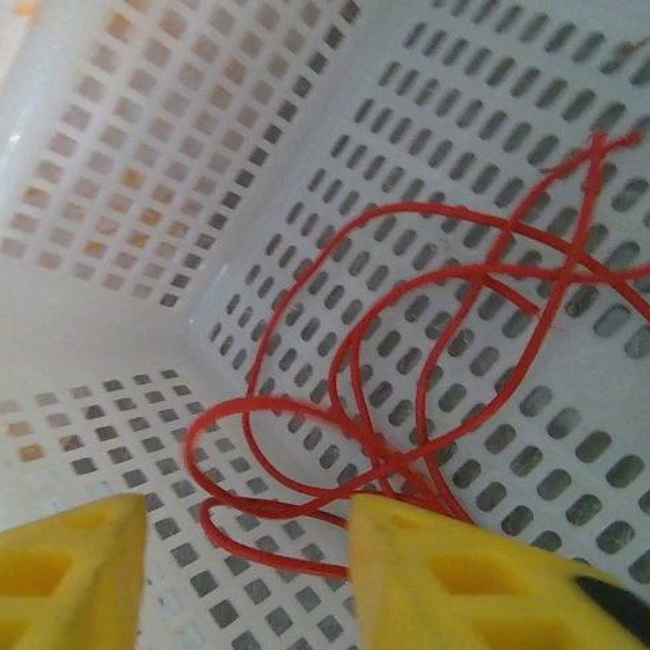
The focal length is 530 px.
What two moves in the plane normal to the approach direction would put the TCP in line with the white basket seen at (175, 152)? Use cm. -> That's 2.8 centimeters to the left and 4.3 centimeters up.
